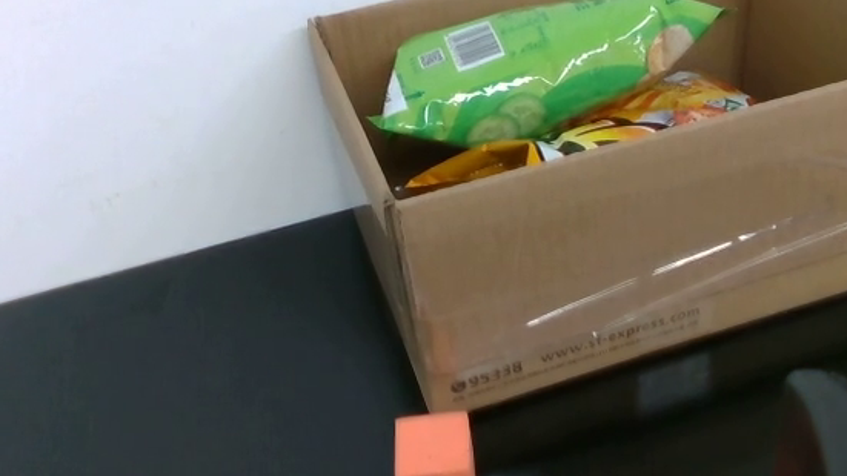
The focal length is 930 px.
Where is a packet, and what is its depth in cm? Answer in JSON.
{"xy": [511, 74], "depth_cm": 53.5}
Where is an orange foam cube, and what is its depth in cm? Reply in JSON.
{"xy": [435, 459], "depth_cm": 45.1}
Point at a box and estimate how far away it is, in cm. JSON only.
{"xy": [528, 278], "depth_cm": 46.2}
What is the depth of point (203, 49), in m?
0.579
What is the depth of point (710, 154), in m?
0.457
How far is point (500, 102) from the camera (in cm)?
53.9
